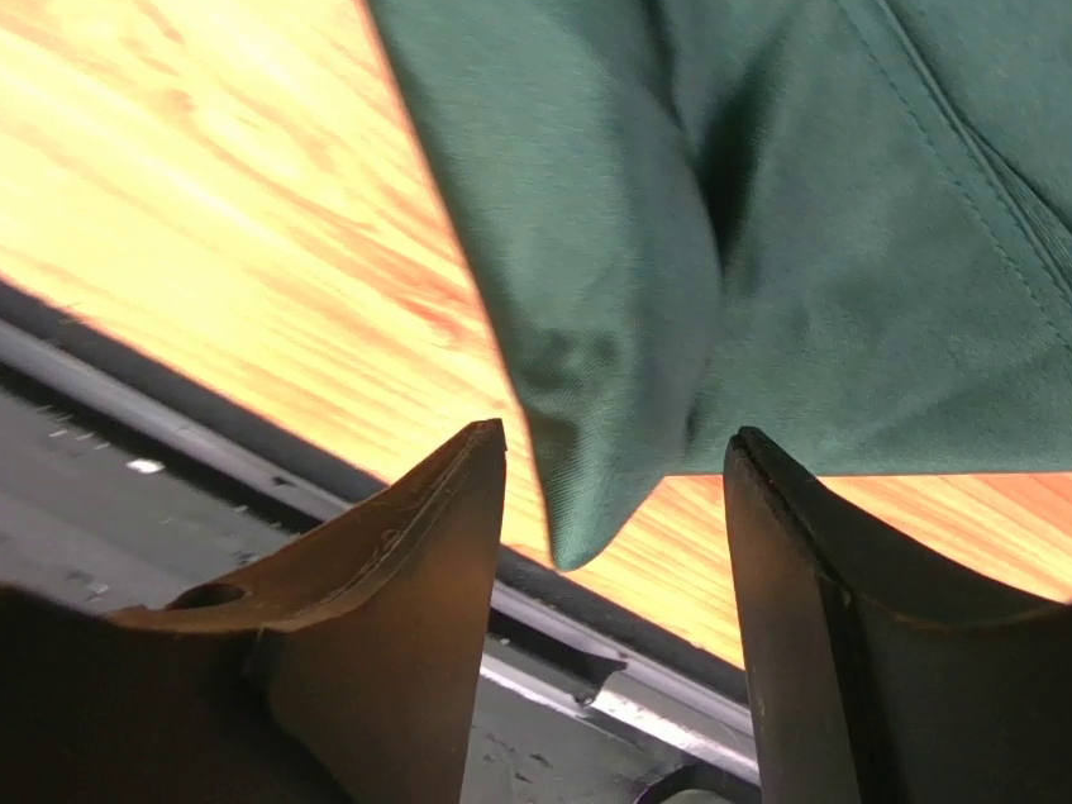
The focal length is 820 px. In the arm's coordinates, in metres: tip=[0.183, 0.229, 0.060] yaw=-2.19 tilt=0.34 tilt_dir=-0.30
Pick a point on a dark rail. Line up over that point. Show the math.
Dark rail: pixel (43, 386)
Going straight down, the gripper lands at: (622, 377)
Error right in the image ≈ -0.170 m
Error up in the image ≈ -0.037 m
Image right, in the arm's axes = (cos(yaw), sin(yaw)) = (cos(-2.19), sin(-2.19)) = (-0.580, -0.814)
Image up, in the arm's axes = (-sin(yaw), cos(yaw)) = (0.814, -0.580)
Move = error right · image right + error up · image up = -0.170 · (-0.580, -0.814) + (-0.037) · (0.814, -0.580) = (0.068, 0.160) m
Goal = tip + move = (0.183, 0.229) + (0.068, 0.160) = (0.251, 0.389) m
Length of the move = √(0.068² + 0.160²) = 0.174 m
Lined up already (within 0.02 m)? 0.174 ≥ 0.02, so no
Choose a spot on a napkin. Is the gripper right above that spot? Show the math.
Napkin: pixel (1032, 139)
Going straight down, the gripper lands at: (622, 377)
Error right in the image ≈ 0.077 m
Error up in the image ≈ 0.043 m
Image right, in the arm's axes = (cos(yaw), sin(yaw)) = (cos(-2.19), sin(-2.19)) = (-0.580, -0.814)
Image up, in the arm's axes = (-sin(yaw), cos(yaw)) = (0.814, -0.580)
Move = error right · image right + error up · image up = 0.077 · (-0.580, -0.814) + 0.043 · (0.814, -0.580) = (-0.010, -0.088) m
Goal = tip + move = (0.183, 0.229) + (-0.010, -0.088) = (0.173, 0.141) m
Length of the move = √((-0.010)² + (-0.088)²) = 0.089 m
Lined up (within 0.02 m)? 0.089 ≥ 0.02, so no
